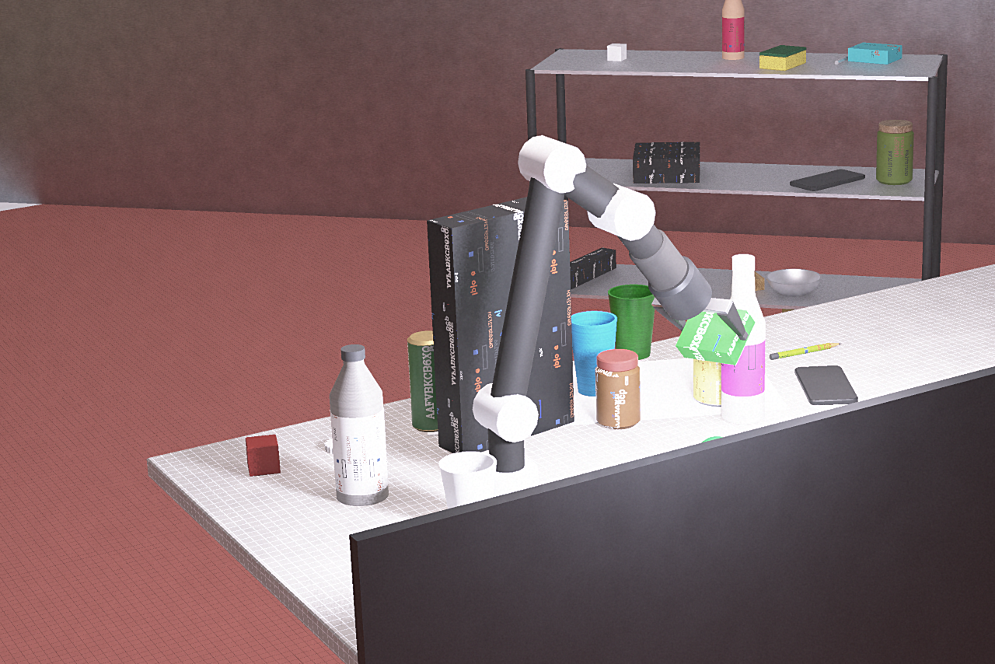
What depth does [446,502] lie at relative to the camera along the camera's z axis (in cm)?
237.3

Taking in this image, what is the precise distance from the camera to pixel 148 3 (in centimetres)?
658.6

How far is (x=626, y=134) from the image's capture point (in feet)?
20.46

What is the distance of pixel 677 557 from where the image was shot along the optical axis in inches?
86.66

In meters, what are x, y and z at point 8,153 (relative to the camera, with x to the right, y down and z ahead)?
(-1.761, -0.643, 6.936)

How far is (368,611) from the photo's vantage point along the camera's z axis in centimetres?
201.2

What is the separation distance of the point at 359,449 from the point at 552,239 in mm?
359

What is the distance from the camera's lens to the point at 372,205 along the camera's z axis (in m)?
6.58

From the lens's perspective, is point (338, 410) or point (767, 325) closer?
point (338, 410)

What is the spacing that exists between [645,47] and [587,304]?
1004mm

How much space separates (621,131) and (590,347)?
3557 millimetres

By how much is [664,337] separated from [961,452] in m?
2.91

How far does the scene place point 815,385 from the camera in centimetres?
277.5

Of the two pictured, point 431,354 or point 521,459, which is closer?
point 521,459

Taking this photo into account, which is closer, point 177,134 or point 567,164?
point 567,164

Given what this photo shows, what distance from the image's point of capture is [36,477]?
4506 millimetres

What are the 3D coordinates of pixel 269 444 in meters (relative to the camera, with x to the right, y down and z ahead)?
(-0.303, 0.149, 2.552)
